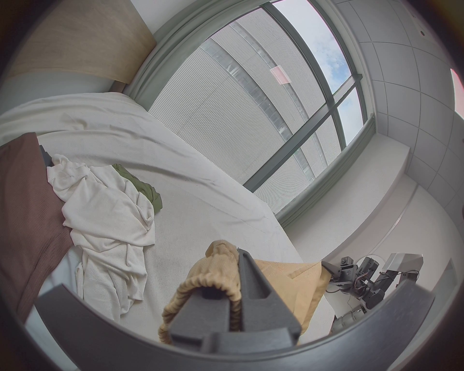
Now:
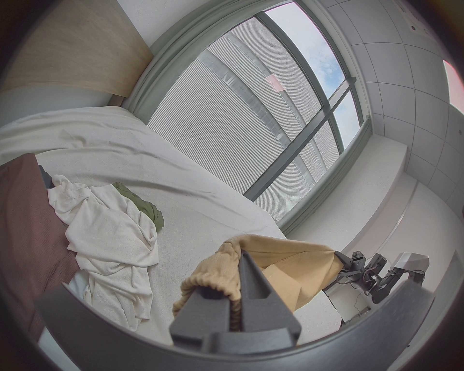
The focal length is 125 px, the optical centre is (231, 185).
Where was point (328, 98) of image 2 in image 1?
[333, 93]
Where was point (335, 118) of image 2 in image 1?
[339, 114]
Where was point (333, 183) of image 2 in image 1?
[333, 179]
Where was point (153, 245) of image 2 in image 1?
[150, 226]
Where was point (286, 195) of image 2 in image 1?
[286, 188]
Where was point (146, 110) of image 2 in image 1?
[147, 97]
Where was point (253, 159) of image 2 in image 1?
[254, 150]
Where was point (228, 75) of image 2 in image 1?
[233, 66]
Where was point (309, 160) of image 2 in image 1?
[310, 155]
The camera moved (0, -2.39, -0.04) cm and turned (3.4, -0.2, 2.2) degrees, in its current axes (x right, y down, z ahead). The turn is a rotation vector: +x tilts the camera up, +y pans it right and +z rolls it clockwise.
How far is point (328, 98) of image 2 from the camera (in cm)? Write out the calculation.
Same point in image 1: (333, 93)
Lens distortion: too large to triangulate
Depth ≈ 121.2 cm
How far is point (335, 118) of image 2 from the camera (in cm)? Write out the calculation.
Same point in image 1: (339, 114)
Lens distortion: too large to triangulate
Depth ≈ 132.1 cm
